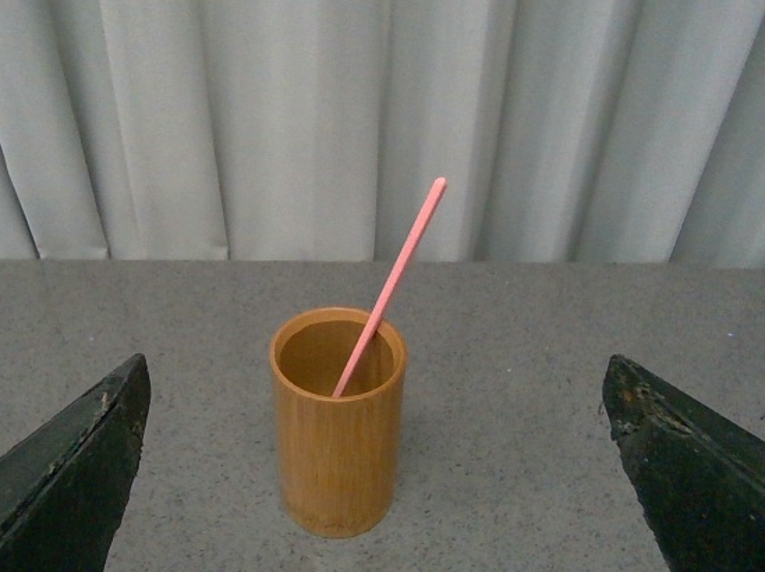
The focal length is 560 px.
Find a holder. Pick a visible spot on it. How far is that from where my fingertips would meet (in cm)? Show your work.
Where the fingertips would meet: at (363, 369), depth ~ 10.0 cm
Holder: at (336, 462), depth ~ 31.7 cm
Ahead = object depth - fingertip depth = 31.7 - 10.0 = 21.7 cm
Right of the fingertips ~ 0.2 cm
Down from the fingertips ~ 10.3 cm
Straight-line distance = sqrt(ahead**2 + right**2 + down**2) = sqrt(21.7**2 + 0.2**2 + 10.3**2) = 24.0 cm
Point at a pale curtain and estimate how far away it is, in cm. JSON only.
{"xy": [153, 71], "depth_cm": 51.9}
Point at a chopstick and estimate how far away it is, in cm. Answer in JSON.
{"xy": [396, 272], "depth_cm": 33.4}
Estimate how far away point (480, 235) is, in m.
0.688
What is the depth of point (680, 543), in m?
0.081
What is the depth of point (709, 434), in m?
0.077
